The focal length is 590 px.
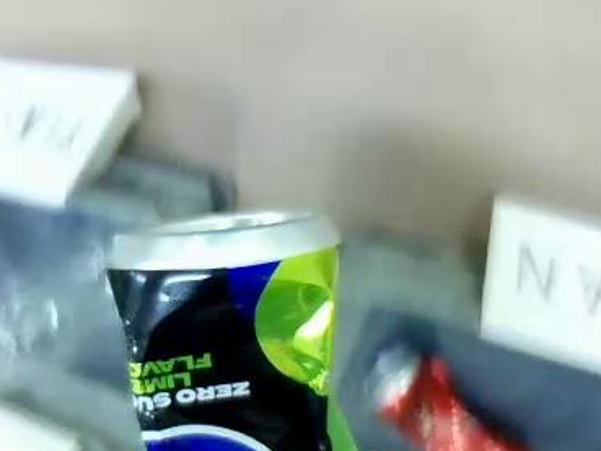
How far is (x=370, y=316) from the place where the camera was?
1.270 ft

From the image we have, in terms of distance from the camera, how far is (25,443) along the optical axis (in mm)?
385

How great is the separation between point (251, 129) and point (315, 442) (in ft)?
0.92

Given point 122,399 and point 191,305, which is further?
point 122,399

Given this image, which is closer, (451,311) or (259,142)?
(451,311)

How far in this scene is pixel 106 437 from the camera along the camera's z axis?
1.403ft

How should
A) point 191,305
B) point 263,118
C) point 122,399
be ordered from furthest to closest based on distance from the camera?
1. point 122,399
2. point 263,118
3. point 191,305

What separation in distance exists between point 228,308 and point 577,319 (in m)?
0.23

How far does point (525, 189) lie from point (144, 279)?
302 mm

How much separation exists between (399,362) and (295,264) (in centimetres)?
29.6

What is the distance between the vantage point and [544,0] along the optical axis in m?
0.33

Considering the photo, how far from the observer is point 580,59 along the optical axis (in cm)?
33.1

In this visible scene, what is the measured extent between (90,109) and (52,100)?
29 millimetres

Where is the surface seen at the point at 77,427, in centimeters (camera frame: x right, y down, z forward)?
(-17.4, 15.7, 42.7)

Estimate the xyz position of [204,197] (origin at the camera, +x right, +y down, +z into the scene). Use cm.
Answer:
(-5.7, -1.7, 35.7)

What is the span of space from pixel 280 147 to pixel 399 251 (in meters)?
0.10

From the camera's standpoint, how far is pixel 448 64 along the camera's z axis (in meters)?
0.35

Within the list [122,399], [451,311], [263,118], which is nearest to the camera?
[451,311]

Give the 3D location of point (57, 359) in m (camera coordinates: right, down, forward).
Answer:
(-0.196, 0.106, 0.446)

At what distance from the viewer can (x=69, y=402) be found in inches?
17.37

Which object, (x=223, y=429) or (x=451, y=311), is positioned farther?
(x=451, y=311)

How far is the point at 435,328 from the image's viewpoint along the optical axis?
0.38 meters

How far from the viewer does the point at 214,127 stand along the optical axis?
0.38 metres
